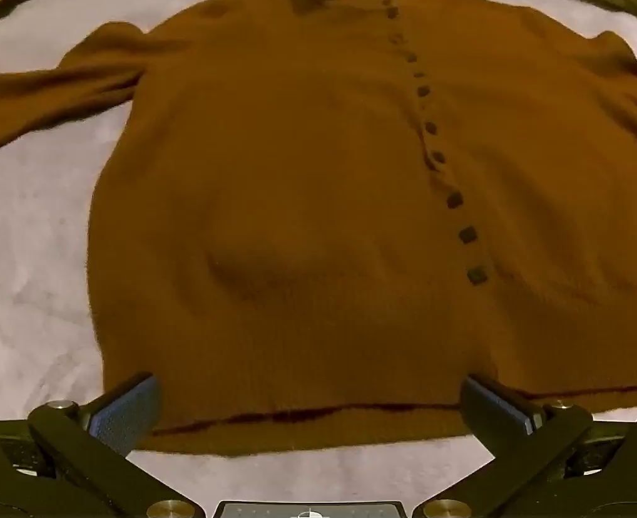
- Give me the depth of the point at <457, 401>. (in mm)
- 218 mm.
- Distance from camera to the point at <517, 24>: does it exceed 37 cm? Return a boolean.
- True
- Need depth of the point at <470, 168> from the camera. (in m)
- 0.304 m.
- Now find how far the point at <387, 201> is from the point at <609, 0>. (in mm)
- 646 mm.
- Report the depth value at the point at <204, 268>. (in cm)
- 25.7 cm.
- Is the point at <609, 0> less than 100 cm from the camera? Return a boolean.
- True
